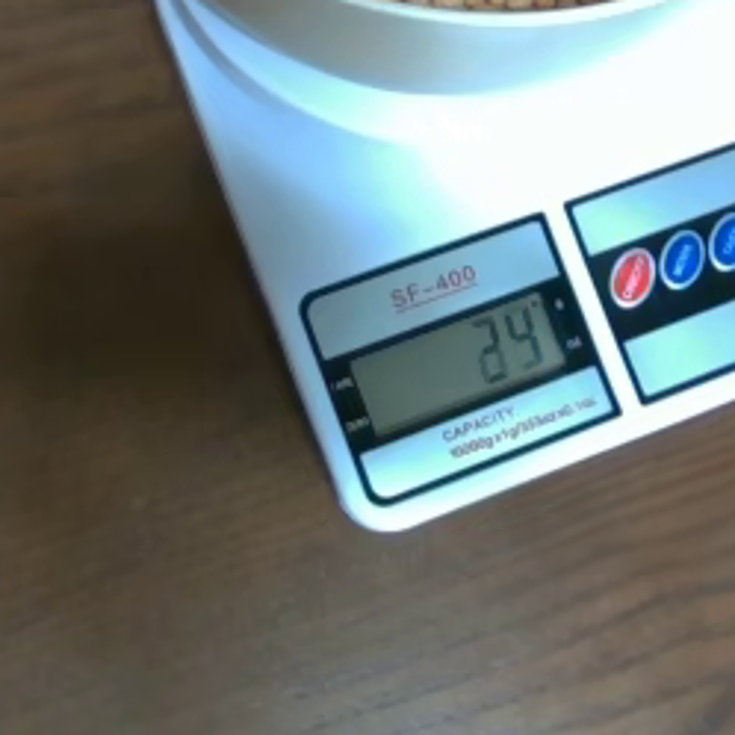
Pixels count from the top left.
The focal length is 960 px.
(1) Moving the display located at column 479, row 355 which way, right or left, would make it less off-centre in the picture?
1) left 2) right
Solution: 1
(2) Bucketing x into two bins where bin 0 is the right half, which does the part of the white scale located at column 556, row 258 fall in, column 1 or column 0?
1) column 1 2) column 0
Solution: 2
(3) After a vertical flip (top swapped with bottom), which half of the image would the part of the white scale located at column 556, row 258 be in, right or left?
1) right 2) left
Solution: 1
